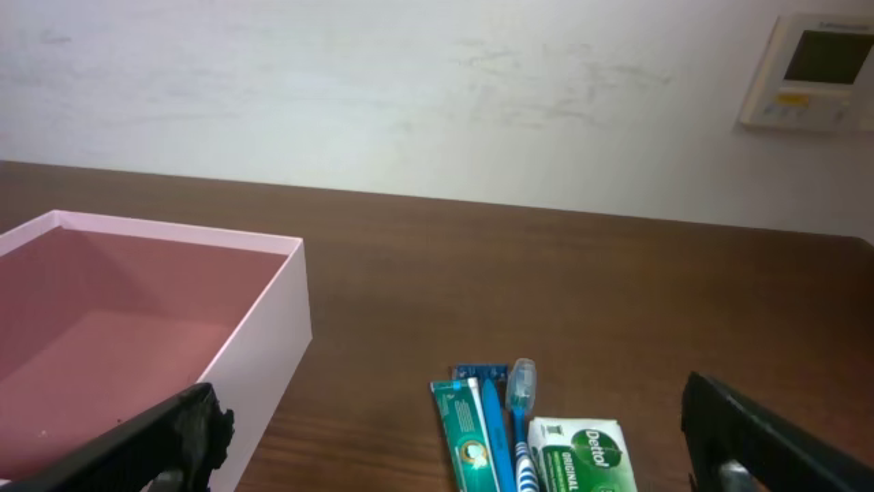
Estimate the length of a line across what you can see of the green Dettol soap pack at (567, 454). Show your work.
Real size ≈ 5.2 cm
Opposite edges: (533, 454), (627, 454)
Apparent size = 627 − 533 = 94 px
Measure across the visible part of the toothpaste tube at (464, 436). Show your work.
Real size ≈ 2.3 cm
Opposite edges: (447, 440), (485, 433)
Apparent size = √((485 − 447)² + (440 − 433)²) = 39 px
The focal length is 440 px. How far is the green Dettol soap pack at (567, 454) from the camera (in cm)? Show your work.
Depth = focal length × real size / apparent size = 440 × 5.2 / 94 = 24.3 cm
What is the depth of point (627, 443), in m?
0.292
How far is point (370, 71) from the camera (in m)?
0.562
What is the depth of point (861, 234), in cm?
62.6
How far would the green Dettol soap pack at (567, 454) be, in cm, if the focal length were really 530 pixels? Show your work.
Depth = focal length × real size / apparent size = 530 × 5.2 / 94 = 29.3 cm
